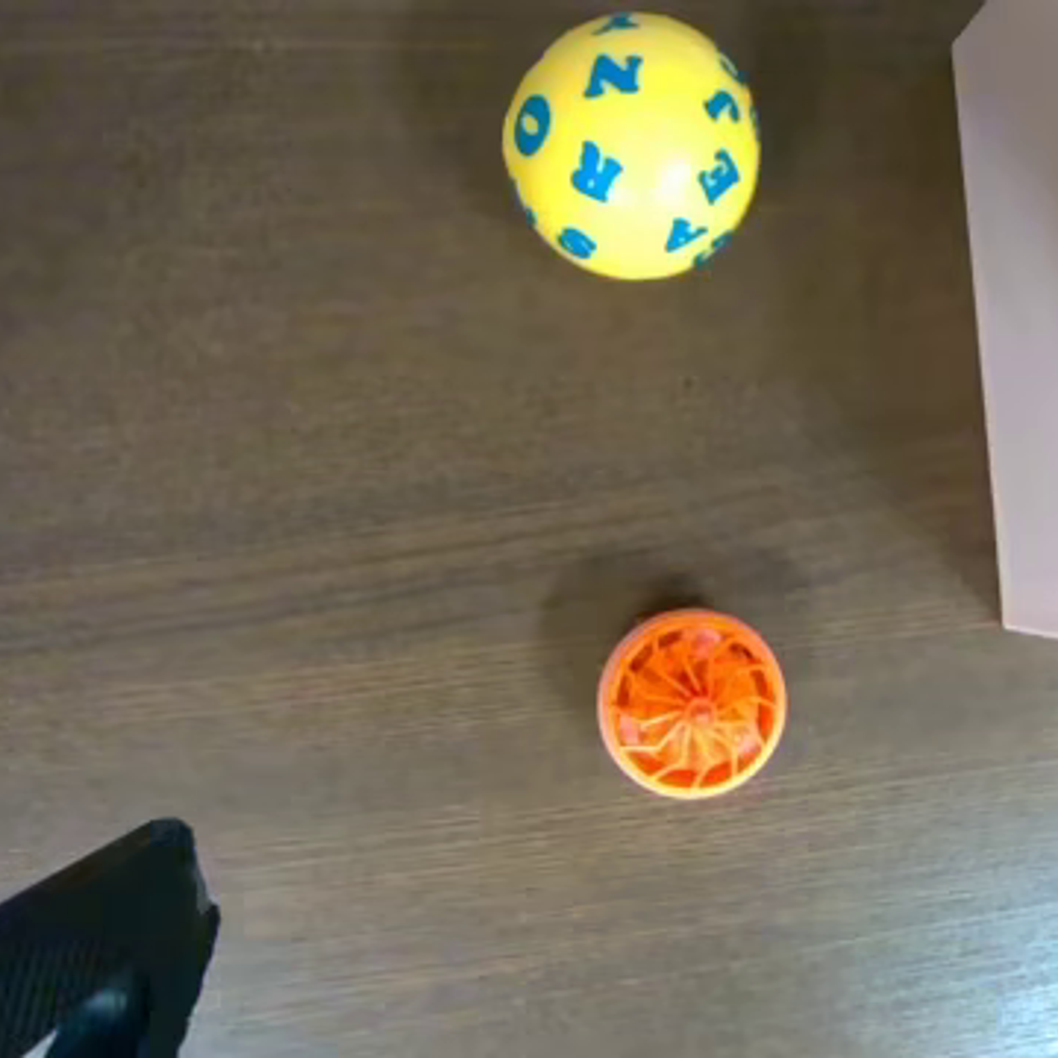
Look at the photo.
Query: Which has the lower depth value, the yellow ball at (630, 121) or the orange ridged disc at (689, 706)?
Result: the yellow ball
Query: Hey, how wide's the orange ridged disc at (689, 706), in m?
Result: 0.051 m
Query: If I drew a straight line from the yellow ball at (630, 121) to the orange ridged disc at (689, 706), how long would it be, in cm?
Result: 14.8 cm
